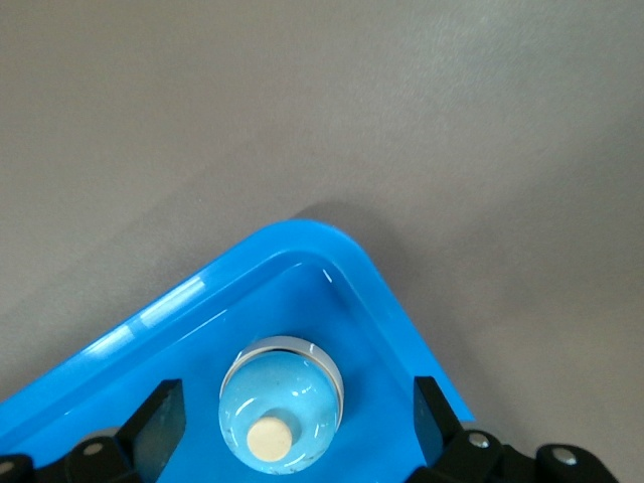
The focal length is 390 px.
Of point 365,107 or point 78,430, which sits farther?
point 78,430

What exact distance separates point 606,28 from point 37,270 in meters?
0.314

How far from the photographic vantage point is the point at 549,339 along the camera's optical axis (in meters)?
0.202

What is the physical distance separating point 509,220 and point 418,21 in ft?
0.351

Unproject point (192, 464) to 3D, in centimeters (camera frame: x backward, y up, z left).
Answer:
(-22.1, -12.7, 7.5)

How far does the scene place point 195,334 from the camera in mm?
209

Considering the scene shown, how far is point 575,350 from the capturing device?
20.2 centimetres

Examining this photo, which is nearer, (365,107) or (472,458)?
(472,458)

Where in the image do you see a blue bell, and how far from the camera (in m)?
[283,404], 0.173 m

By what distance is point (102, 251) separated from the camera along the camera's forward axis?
209mm

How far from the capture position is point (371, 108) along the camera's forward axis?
19.2 cm

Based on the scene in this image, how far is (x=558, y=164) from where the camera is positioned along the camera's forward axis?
0.624ft

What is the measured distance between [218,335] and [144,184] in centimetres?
8.9

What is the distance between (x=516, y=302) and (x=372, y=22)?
0.157 metres

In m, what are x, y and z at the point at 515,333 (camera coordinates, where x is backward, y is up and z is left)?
(-0.203, -0.047, -0.100)

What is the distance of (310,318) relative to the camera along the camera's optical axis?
205 millimetres

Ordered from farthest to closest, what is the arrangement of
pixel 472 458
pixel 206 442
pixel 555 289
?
pixel 206 442, pixel 555 289, pixel 472 458

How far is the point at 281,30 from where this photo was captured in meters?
0.189
